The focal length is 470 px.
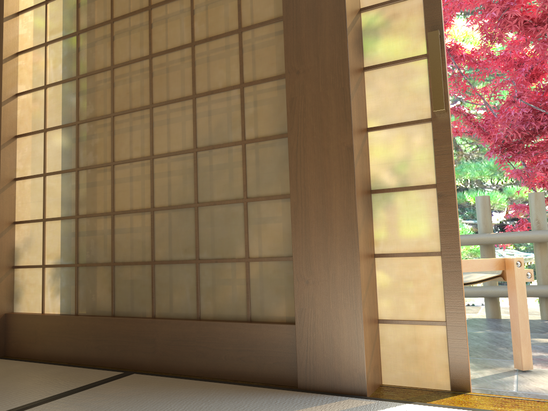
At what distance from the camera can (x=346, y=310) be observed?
167 cm

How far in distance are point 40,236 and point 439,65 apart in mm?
2173

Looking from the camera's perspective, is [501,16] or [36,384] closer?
[36,384]

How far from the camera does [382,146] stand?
1.86 metres

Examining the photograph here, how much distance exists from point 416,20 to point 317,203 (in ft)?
2.67

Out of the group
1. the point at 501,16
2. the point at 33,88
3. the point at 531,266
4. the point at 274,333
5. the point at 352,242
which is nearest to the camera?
the point at 352,242

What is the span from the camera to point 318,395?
1.64 meters

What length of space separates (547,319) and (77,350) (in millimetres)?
3446

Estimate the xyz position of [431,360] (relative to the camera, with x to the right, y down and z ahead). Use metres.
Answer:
(0.57, 0.56, 1.72)

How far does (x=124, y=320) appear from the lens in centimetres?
221

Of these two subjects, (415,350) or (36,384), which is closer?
(415,350)

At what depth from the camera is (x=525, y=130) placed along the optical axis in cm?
428

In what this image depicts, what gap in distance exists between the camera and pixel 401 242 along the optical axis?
1803 mm

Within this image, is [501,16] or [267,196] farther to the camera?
[501,16]

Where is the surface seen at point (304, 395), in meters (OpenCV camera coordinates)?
(0.11, 0.66, 1.65)

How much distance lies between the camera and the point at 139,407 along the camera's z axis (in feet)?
5.18

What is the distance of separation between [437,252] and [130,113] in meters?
1.58

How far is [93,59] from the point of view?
2500 millimetres

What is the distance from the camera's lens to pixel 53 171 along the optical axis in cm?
258

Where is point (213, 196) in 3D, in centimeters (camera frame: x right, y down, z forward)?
(-27, -4, 208)

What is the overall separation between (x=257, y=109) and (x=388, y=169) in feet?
1.98

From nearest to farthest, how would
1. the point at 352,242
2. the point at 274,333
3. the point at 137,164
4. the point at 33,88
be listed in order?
the point at 352,242 → the point at 274,333 → the point at 137,164 → the point at 33,88

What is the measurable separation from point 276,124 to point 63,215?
131cm
